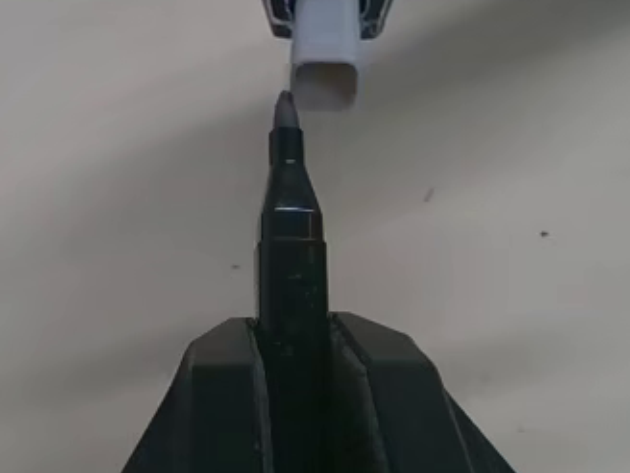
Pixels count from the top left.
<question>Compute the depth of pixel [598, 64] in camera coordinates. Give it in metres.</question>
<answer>0.262 metres</answer>
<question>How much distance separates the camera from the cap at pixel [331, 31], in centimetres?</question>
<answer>11.7 centimetres</answer>
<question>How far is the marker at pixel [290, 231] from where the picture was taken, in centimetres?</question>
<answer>9.9 centimetres</answer>
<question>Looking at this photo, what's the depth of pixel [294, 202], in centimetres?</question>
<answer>10.1 centimetres</answer>
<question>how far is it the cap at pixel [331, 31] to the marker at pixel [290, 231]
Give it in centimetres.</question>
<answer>3.6 centimetres</answer>
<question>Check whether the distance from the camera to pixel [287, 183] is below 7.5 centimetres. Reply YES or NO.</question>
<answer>NO</answer>
